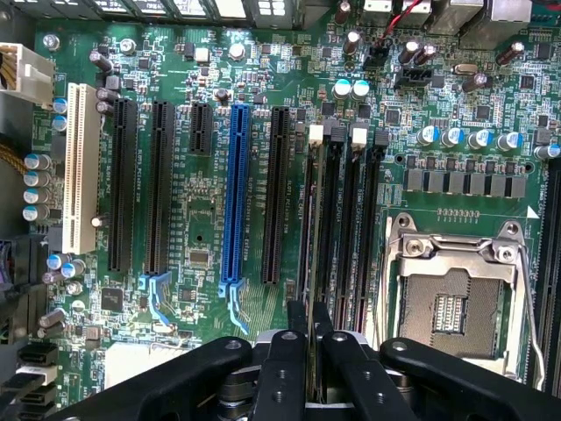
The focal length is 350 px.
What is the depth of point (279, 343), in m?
0.107
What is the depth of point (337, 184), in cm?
18.0
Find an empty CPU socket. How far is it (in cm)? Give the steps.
Position in the image: (447, 302)
Edges: (384, 282), (523, 292)
Span in pixels = √((523 - 384)² + (292 - 282)²) = 139 px
Real span ≈ 7.3 cm
Distance = focal length × real span / span in pixels = 350 × 7.3 / 139 = 18.4 cm
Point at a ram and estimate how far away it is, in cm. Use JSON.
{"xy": [315, 227], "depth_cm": 18.0}
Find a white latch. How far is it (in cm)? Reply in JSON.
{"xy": [316, 133], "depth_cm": 16.1}
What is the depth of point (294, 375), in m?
0.086
